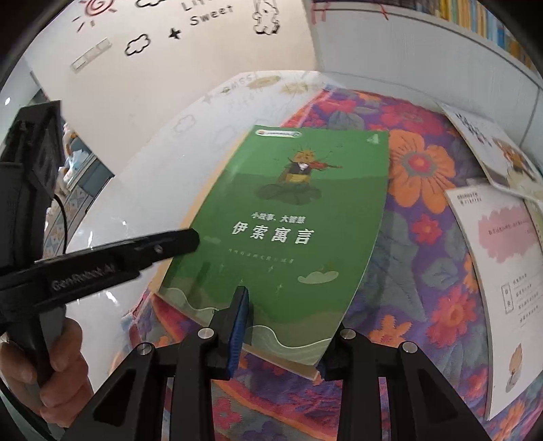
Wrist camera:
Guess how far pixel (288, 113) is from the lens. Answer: Approximately 263 millimeters.
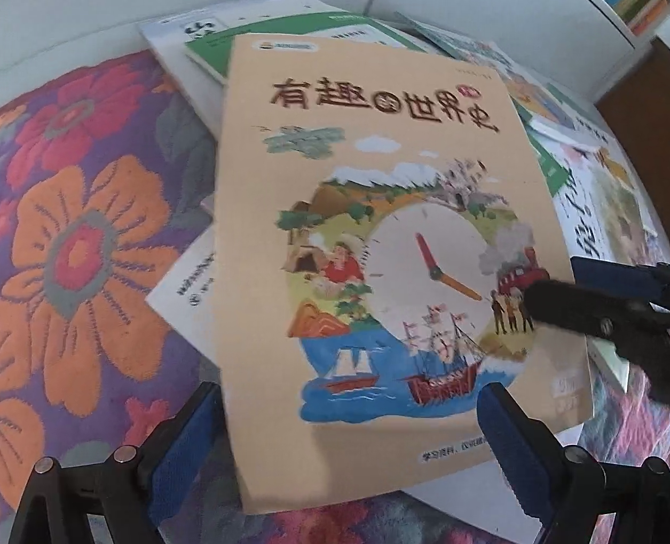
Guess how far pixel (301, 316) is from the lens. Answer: Approximately 108 millimeters.
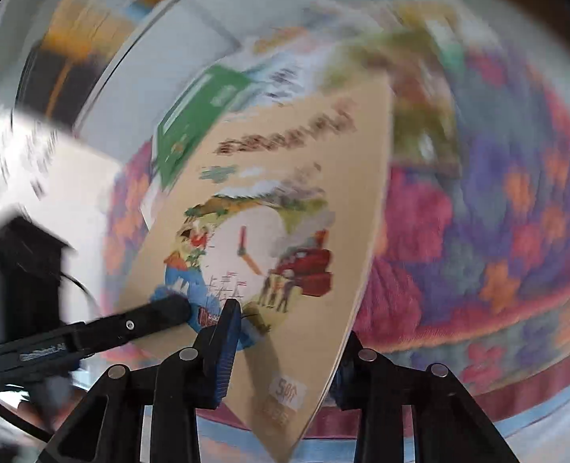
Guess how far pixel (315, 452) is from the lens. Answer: Approximately 124 millimeters.
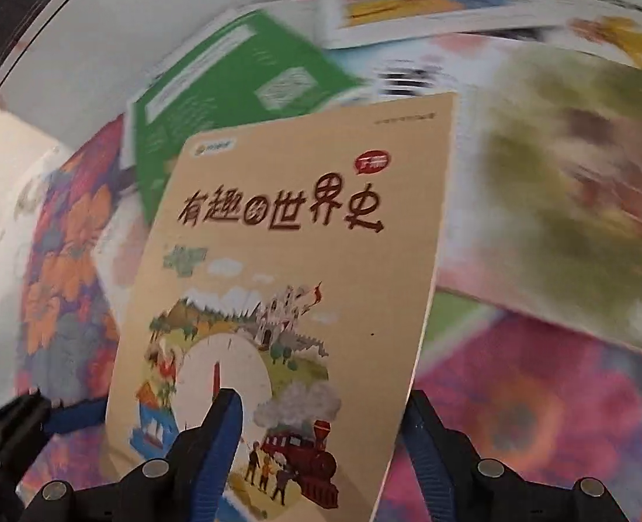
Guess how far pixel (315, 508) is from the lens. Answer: Approximately 103 millimeters.
